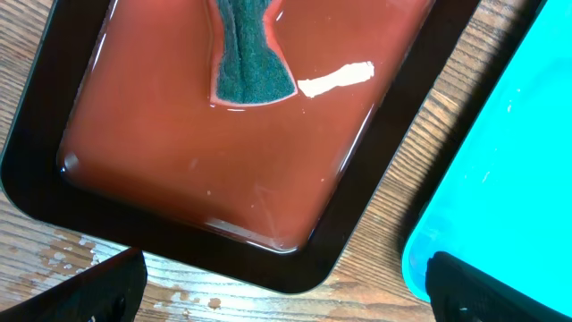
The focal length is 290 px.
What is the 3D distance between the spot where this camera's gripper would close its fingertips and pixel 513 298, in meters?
0.060

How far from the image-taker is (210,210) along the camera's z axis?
0.202 metres

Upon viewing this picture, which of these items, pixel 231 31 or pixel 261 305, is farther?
pixel 261 305

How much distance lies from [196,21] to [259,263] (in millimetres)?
160

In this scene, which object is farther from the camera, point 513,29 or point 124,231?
point 513,29

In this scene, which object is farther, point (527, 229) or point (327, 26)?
point (527, 229)

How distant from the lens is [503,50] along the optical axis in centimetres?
21.8

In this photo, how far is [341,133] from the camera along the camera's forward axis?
8.13 inches

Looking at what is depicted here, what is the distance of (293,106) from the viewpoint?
0.641 ft

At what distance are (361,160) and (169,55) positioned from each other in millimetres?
140

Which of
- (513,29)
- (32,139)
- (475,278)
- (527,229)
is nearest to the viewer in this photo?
(475,278)

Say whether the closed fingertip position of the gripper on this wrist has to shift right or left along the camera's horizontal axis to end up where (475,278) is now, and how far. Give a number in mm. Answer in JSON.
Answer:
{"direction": "right", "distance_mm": 49}

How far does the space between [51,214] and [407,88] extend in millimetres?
218

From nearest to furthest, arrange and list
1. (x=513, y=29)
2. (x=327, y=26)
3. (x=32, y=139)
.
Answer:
(x=32, y=139) < (x=327, y=26) < (x=513, y=29)

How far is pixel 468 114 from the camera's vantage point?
0.226m

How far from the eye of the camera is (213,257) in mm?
182

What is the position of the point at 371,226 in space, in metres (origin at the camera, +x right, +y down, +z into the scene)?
(0.069, 0.053, 0.236)

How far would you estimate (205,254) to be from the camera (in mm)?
181

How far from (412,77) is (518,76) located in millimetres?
105

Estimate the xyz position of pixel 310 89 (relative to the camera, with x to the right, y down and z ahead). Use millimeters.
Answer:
(16, -48, 195)

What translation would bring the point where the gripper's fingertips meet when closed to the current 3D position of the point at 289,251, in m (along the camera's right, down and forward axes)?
(0.003, 0.034, 0.125)

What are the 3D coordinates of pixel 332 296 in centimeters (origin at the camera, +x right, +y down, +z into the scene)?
(3.9, 11.5, 24.7)

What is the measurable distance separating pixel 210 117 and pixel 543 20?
0.253m

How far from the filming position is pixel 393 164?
22.5 cm

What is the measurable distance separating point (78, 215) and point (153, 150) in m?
0.054

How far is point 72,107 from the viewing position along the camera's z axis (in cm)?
16.8

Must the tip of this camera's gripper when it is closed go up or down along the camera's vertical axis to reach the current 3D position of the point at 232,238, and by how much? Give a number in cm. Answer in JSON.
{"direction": "down", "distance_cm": 2.1}
